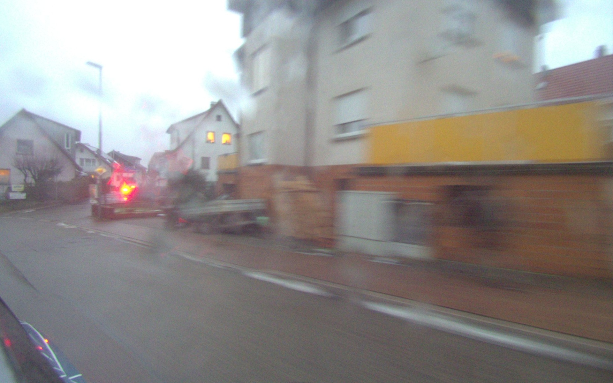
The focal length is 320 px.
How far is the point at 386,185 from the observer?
22.7 feet

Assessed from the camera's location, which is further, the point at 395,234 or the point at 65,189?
the point at 65,189

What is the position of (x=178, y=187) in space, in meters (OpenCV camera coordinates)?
(-7.80, -0.19, 20.14)

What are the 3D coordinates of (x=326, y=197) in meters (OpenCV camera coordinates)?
(0.83, 0.24, 10.79)

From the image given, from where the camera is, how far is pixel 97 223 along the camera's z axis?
16.1 meters

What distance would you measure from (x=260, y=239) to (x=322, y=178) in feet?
9.69

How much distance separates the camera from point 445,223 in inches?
244

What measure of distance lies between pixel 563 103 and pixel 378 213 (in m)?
3.52

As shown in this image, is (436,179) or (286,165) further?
(286,165)

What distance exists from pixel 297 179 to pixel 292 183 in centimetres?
40

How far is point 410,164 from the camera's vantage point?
21.9 ft

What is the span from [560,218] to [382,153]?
3.41 m

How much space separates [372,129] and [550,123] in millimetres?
4441

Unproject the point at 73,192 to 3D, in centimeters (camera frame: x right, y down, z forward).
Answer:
(-2143, 23, 2997)

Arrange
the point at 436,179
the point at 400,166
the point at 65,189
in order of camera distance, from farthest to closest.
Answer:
the point at 65,189, the point at 400,166, the point at 436,179

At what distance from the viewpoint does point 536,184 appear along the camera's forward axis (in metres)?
5.16

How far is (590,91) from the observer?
4.86 meters

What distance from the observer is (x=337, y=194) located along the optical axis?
10399 millimetres

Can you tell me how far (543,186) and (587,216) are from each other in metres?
0.68

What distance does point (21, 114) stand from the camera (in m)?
28.9

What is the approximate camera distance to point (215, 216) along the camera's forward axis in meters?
11.0

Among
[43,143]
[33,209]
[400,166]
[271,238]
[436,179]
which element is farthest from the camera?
[43,143]

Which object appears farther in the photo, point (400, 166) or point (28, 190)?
point (28, 190)
